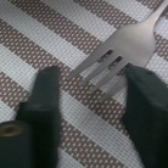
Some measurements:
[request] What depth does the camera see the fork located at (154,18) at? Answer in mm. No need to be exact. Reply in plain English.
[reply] 146 mm or so.
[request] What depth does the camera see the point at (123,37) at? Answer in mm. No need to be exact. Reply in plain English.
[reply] 140 mm or so.
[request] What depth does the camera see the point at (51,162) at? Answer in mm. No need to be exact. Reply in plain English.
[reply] 76 mm or so.
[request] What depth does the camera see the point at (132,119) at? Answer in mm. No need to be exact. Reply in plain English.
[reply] 92 mm or so.
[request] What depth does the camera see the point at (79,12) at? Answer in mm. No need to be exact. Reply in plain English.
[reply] 147 mm or so.
